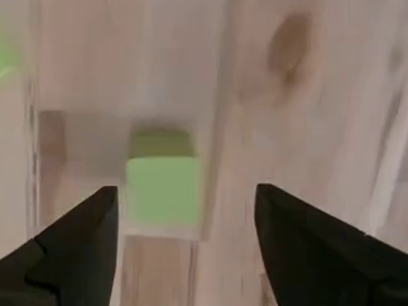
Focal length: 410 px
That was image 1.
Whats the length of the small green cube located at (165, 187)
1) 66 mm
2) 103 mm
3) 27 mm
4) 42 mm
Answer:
4
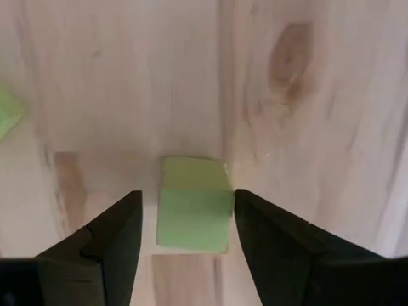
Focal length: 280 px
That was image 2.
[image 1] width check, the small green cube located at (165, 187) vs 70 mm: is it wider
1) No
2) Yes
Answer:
1
